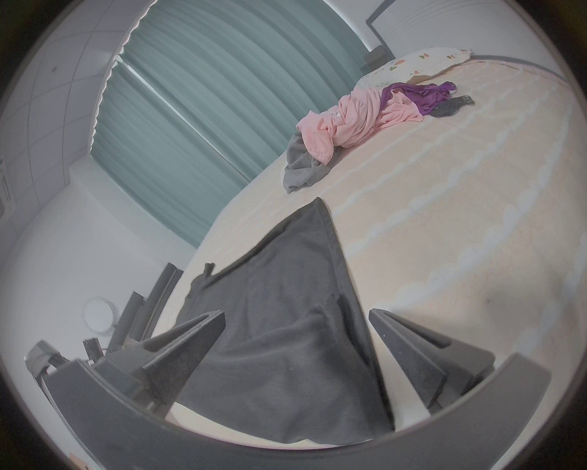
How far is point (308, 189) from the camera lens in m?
0.344

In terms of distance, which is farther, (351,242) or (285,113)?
(285,113)

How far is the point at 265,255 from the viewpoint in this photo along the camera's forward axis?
0.278 metres

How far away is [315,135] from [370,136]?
0.130m

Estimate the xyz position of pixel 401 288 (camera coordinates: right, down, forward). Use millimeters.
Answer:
(86, 43, 107)

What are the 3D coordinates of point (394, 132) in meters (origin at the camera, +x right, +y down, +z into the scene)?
(0.201, -0.203, 0.247)

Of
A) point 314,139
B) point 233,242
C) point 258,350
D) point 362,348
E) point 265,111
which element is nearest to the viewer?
point 362,348

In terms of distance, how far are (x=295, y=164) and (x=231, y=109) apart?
4.511 ft

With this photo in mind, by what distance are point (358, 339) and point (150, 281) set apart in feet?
8.863

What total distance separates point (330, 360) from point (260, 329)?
103 millimetres

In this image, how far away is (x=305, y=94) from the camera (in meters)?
1.075

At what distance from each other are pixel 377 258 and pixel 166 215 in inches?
110.73

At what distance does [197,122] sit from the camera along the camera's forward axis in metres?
1.211

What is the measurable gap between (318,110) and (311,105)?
7.4cm

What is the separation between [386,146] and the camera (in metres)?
0.239

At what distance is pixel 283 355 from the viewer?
131 mm

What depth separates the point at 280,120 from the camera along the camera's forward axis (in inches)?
48.40

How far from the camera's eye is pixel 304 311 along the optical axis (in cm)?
15.4

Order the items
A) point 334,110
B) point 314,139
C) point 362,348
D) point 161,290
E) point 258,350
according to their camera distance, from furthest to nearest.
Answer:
point 161,290 → point 334,110 → point 314,139 → point 258,350 → point 362,348

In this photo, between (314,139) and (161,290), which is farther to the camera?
(161,290)

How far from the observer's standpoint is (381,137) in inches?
10.63

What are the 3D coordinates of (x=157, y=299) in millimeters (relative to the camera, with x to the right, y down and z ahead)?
(-1813, 865, 1625)

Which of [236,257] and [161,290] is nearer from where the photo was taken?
[236,257]
